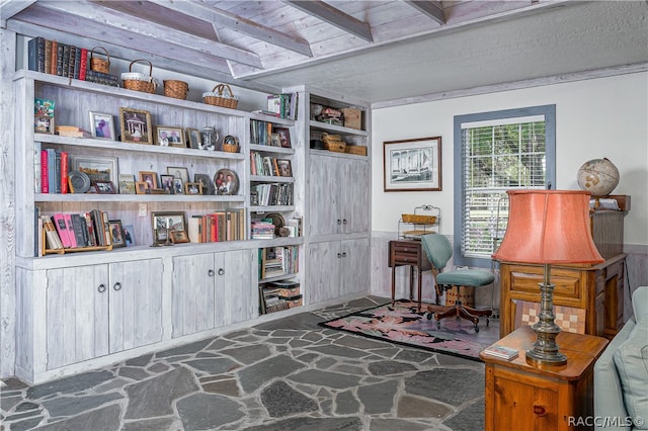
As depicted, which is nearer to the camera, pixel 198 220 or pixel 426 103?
pixel 198 220

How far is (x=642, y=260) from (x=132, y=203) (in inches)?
189

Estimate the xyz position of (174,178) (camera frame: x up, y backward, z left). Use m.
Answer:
(0.35, -4.63, 1.42)

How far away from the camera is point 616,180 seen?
4.32 metres

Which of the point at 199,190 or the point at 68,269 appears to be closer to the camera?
the point at 68,269

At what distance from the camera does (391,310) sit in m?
5.61

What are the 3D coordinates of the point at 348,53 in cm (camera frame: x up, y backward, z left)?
(143, -427, -22)

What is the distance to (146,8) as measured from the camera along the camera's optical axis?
3.88 m

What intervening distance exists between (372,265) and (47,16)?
4.51 metres

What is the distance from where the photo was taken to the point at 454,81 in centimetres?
529

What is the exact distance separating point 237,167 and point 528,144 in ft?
10.3

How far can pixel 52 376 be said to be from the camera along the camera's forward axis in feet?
11.3

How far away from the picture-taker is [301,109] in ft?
18.3

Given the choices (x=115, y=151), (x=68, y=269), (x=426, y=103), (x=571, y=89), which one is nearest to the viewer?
(x=68, y=269)

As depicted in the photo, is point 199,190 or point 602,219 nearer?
point 602,219

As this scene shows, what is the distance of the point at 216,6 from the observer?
3801 mm

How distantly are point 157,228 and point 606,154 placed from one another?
440cm

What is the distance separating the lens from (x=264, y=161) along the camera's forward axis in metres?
5.33

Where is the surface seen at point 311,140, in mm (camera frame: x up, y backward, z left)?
(934, -6016, 157)

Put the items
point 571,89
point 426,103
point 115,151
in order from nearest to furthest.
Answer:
point 115,151
point 571,89
point 426,103

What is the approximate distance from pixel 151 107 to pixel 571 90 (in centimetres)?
419

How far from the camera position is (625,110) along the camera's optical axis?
4.72 meters

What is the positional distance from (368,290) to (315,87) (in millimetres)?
2730
